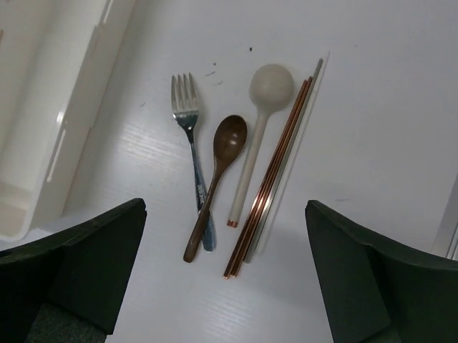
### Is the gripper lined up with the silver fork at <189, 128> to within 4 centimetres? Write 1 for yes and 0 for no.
0

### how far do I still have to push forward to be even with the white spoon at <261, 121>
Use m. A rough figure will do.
Roughly 0.15 metres.

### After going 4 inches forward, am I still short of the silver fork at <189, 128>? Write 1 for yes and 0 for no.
1

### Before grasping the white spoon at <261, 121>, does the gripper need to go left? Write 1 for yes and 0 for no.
0

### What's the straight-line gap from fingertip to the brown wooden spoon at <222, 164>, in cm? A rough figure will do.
About 15 centimetres.

